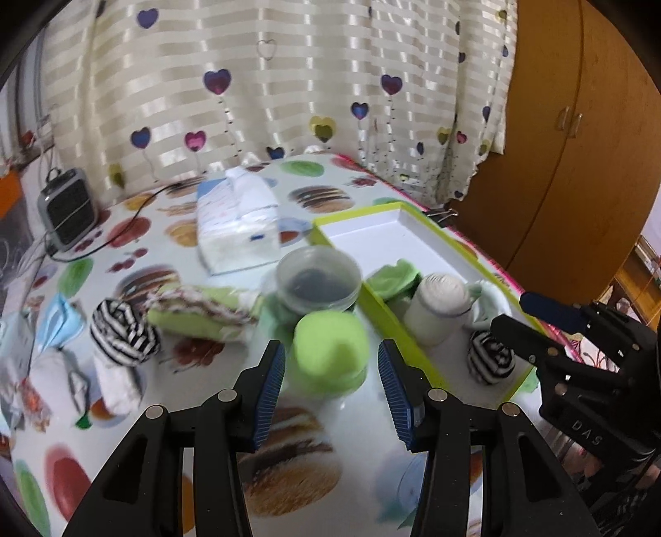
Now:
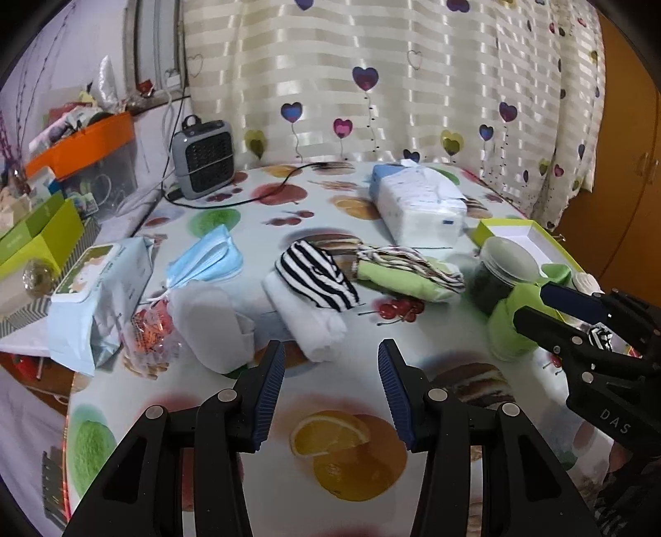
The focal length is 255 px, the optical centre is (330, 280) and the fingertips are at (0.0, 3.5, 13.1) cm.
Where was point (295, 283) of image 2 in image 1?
[96, 344]
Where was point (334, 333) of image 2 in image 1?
[127, 388]
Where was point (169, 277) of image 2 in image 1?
[39, 345]
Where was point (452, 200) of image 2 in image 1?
[257, 211]
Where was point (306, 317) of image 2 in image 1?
[107, 375]
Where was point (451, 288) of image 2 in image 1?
[239, 325]
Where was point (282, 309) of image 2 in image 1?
[96, 368]
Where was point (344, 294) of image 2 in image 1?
[127, 351]
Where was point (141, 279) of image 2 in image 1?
[26, 348]
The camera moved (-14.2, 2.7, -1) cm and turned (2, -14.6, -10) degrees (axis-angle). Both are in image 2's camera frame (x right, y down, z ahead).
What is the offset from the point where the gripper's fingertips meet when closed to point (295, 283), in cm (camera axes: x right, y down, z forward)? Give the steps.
Match in image 1: (96, 344)
Lens distortion: too large to triangulate
Estimated depth ≈ 20.2 cm
Right of the camera = (x - centre x) × depth / focal length = (295 - 330) × 20.2 / 255 = -2.8 cm
Down from the camera = (y - centre y) × depth / focal length = (283 - 280) × 20.2 / 255 = 0.2 cm
From the fingertips = (right, down, depth) - fingertips = (-2.8, 0.2, 20.2) - (0.0, 3.5, 13.1) = (-2.8, -3.3, 7.1) cm
If I closed now, would that point be between the fingertips? no
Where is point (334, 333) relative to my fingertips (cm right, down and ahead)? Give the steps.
Match in image 1: (127, 388)
Lens distortion: too large to triangulate
Estimated depth ≈ 18.6 cm
Right of the camera = (x - centre x) × depth / focal length = (334 - 330) × 18.6 / 255 = 0.3 cm
Down from the camera = (y - centre y) × depth / focal length = (333 - 280) × 18.6 / 255 = 3.9 cm
From the fingertips = (right, down, depth) - fingertips = (0.3, 3.9, 18.6) - (0.0, 3.5, 13.1) = (0.3, 0.4, 5.5) cm
If I closed now, would that point be between the fingertips? no
